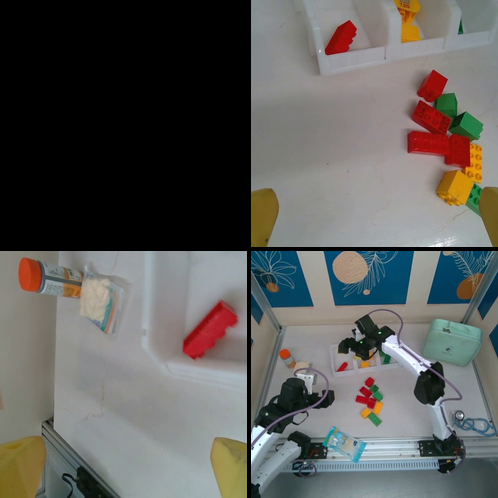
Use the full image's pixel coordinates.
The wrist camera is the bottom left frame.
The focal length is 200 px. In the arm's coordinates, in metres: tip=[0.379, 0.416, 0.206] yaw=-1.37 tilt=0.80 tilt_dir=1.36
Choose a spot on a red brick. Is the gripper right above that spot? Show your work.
Red brick: pixel (210, 329)
Going straight down, the gripper lands at: (232, 388)
Gap right in the picture ≈ -0.027 m
Gap up in the picture ≈ 0.060 m
Picture right, in the arm's axes = (cos(yaw), sin(yaw)) = (cos(-1.37), sin(-1.37)) = (0.199, -0.980)
Picture up, in the arm's axes = (-sin(yaw), cos(yaw)) = (0.980, 0.199)
Move = gap right · picture right + gap up · picture up = -0.027 · (0.199, -0.980) + 0.060 · (0.980, 0.199) = (0.053, 0.038) m
Target = tip + move = (0.379, 0.416) + (0.053, 0.038) = (0.432, 0.454) m
Length of the move = √(0.053² + 0.038²) = 0.065 m
Lined up (within 0.02 m)? 0.065 ≥ 0.02, so no
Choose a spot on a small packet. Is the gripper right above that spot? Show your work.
Small packet: pixel (99, 300)
Going straight down, the gripper lands at: (232, 388)
Gap right in the picture ≈ -0.238 m
Gap up in the picture ≈ 0.117 m
Picture right, in the arm's axes = (cos(yaw), sin(yaw)) = (cos(-1.37), sin(-1.37)) = (0.199, -0.980)
Picture up, in the arm's axes = (-sin(yaw), cos(yaw)) = (0.980, 0.199)
Move = gap right · picture right + gap up · picture up = -0.238 · (0.199, -0.980) + 0.117 · (0.980, 0.199) = (0.067, 0.257) m
Target = tip + move = (0.379, 0.416) + (0.067, 0.257) = (0.446, 0.673) m
Length of the move = √(0.067² + 0.257²) = 0.266 m
Lined up (within 0.02 m)? 0.266 ≥ 0.02, so no
